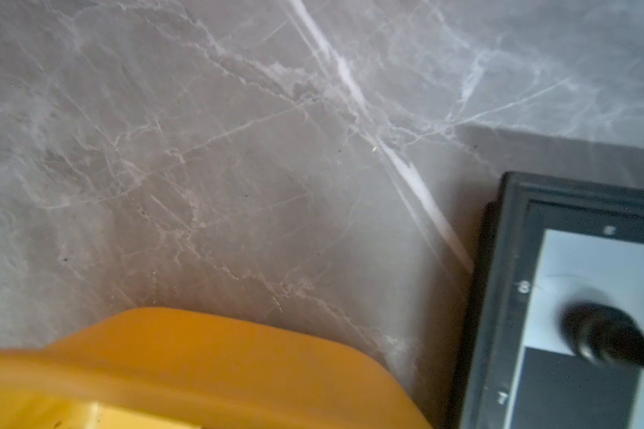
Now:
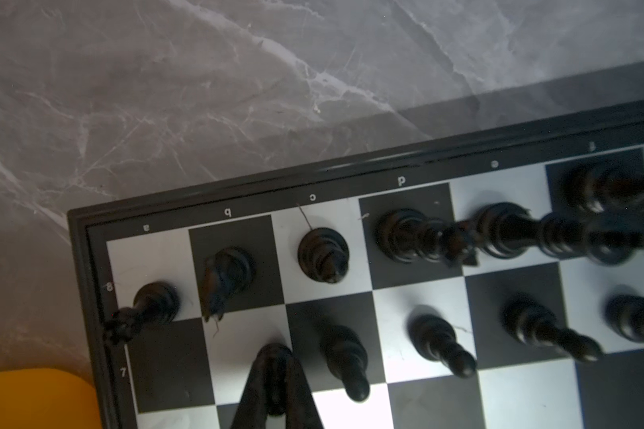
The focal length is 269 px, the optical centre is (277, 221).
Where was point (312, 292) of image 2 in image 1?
out of view
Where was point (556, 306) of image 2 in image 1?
out of view
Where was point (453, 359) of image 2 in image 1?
out of view
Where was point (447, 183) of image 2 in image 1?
out of view
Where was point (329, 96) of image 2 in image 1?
out of view
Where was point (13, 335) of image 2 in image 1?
[293, 288]
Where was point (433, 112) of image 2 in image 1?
out of view
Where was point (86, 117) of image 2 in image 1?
[486, 53]
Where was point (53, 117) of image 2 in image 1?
[442, 37]
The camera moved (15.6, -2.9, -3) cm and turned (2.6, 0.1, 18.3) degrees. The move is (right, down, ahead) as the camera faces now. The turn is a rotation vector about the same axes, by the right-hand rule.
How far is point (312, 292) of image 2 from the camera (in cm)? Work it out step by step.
In image 1: out of view, so can't triangulate
Estimated depth ≈ 11.0 cm
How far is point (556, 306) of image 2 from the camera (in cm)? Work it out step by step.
In image 1: out of view, so can't triangulate
Estimated depth ≈ 10.4 cm
